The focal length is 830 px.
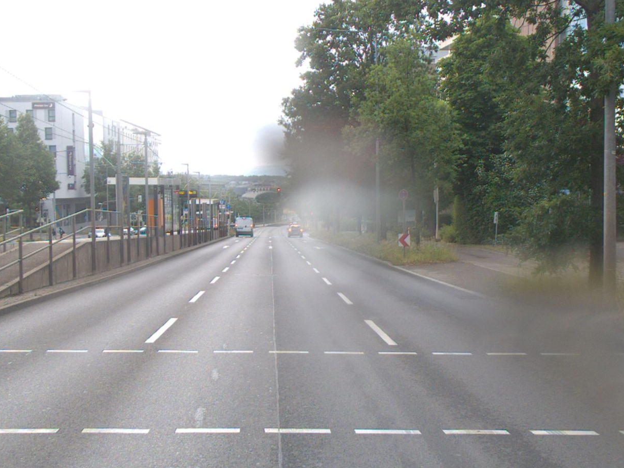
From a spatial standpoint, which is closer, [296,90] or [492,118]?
[296,90]

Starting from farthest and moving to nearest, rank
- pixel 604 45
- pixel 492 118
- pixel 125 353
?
1. pixel 492 118
2. pixel 604 45
3. pixel 125 353

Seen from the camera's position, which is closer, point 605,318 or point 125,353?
point 125,353

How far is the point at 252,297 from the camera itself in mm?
18453

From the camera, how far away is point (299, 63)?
46.6 m

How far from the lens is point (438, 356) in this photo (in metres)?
10.2

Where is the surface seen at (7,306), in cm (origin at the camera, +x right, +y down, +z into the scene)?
(-546, 125, 1471)

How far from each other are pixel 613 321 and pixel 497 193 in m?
35.9

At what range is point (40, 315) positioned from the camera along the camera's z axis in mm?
14406

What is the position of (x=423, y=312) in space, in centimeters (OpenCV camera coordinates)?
(210, 140, 1564)

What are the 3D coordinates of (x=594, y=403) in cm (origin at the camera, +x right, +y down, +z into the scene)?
(254, 145, 754)

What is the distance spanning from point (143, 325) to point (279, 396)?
18.8 feet

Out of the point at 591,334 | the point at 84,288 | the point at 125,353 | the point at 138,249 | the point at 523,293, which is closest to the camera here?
the point at 125,353

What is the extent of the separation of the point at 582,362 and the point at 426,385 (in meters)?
2.53

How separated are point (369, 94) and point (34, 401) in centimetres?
3213

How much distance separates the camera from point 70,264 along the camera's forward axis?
70.5ft

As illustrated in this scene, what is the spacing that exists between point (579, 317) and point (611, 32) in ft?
14.3

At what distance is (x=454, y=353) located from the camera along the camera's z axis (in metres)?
10.6

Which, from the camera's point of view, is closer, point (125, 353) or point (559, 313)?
point (125, 353)

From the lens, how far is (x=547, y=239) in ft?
52.4

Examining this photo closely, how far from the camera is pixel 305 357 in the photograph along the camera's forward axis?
10.1m

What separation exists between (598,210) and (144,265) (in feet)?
59.3

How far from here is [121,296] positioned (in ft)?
60.3
